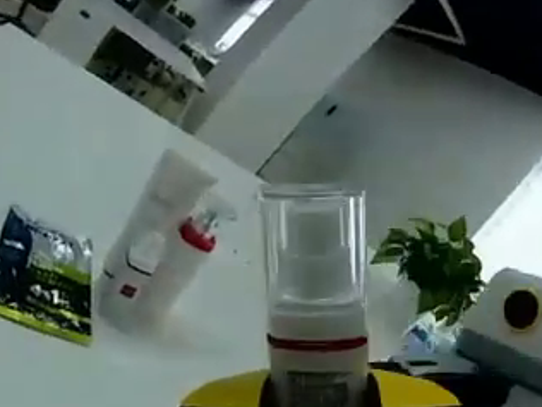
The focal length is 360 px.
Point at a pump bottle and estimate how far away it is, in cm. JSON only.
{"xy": [316, 378], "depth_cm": 9.3}
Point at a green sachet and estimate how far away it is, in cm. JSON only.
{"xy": [38, 273], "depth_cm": 28.2}
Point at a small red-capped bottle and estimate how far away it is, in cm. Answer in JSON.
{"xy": [192, 239], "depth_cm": 34.6}
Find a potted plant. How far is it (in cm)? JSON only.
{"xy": [436, 267], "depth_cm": 100.6}
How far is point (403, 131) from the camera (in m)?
3.163
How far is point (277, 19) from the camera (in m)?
2.638
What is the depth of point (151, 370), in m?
0.315
